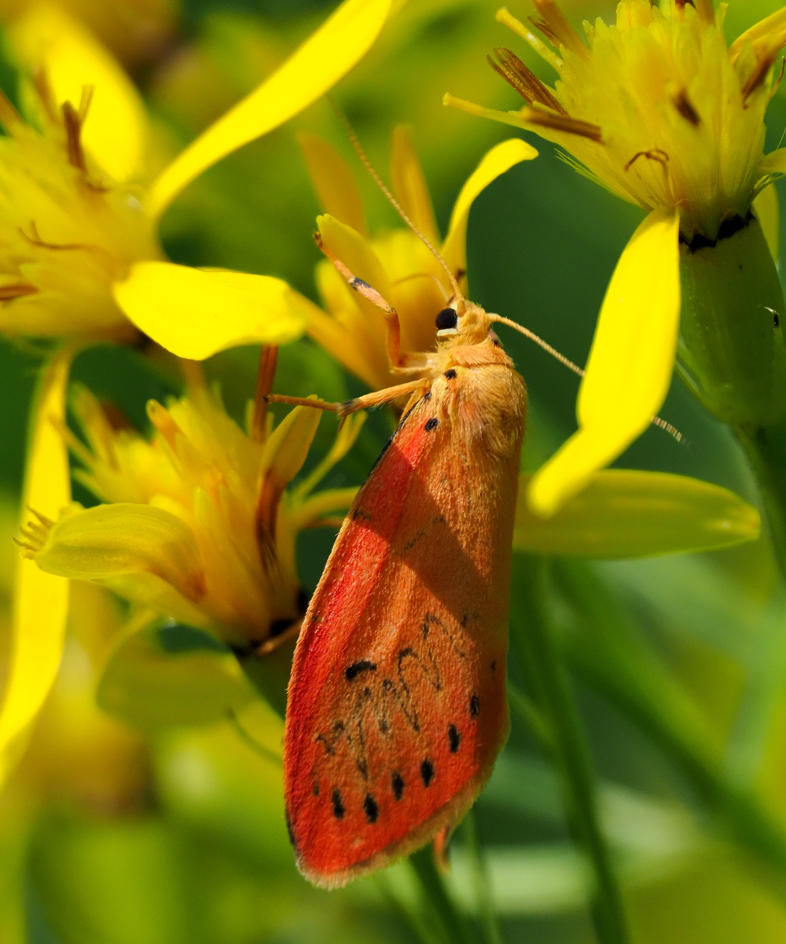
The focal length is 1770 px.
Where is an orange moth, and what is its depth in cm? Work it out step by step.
Position in the image: (410, 612)
Edge pixels: (343, 883), (450, 272)
Span in pixels = sqrt((450 - 343)**2 + (883 - 272)**2) = 620 px
Physical span ~ 1.6 cm
Distance = focal length * physical span / span in pixels = 1770 * 1.6 / 620 = 4.6 cm
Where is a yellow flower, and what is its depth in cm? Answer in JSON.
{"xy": [196, 513], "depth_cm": 4.7}
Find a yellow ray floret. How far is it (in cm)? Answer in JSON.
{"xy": [622, 362], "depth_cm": 4.0}
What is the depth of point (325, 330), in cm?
5.0
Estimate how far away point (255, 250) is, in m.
0.068
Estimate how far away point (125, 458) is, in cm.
4.9
